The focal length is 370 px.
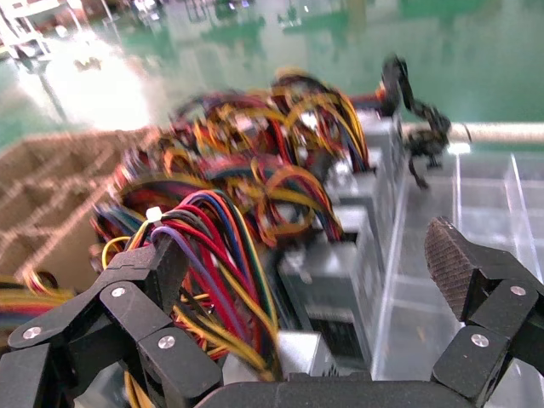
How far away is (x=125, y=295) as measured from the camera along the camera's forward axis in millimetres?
99

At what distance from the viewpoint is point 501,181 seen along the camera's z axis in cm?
50.4

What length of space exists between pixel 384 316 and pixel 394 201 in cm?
14.0

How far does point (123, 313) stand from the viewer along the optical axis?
9.3 cm

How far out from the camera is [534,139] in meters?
0.485

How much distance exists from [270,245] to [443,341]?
0.664ft

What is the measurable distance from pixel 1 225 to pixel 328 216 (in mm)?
394

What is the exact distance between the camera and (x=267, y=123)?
38.5cm

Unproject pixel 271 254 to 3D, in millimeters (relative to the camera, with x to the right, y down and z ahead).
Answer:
(0, 41, 304)

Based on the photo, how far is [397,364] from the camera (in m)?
0.341

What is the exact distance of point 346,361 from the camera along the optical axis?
13.44 inches

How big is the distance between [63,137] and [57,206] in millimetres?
148

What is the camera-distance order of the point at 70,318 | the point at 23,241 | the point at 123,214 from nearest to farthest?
1. the point at 70,318
2. the point at 123,214
3. the point at 23,241

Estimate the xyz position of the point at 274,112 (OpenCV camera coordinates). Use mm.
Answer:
(3, -89, 359)

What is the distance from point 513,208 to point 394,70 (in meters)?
0.233

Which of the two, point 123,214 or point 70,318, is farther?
point 123,214

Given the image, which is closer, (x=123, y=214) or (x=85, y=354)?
(x=85, y=354)

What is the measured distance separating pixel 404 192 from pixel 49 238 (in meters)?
0.436

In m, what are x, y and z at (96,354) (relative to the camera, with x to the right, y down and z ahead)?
(-0.045, 0.039, 0.095)

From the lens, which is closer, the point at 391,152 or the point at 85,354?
the point at 85,354

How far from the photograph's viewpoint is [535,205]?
464mm

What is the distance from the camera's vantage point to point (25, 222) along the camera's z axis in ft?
1.508

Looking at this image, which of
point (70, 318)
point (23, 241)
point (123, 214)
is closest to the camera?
point (70, 318)
